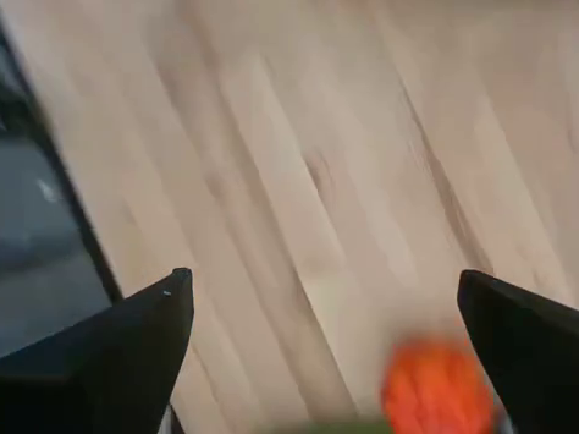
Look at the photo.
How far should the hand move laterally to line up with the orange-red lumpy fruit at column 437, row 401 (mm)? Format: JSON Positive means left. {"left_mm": -84}
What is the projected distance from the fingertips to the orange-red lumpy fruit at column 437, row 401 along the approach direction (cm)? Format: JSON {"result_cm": 10.4}
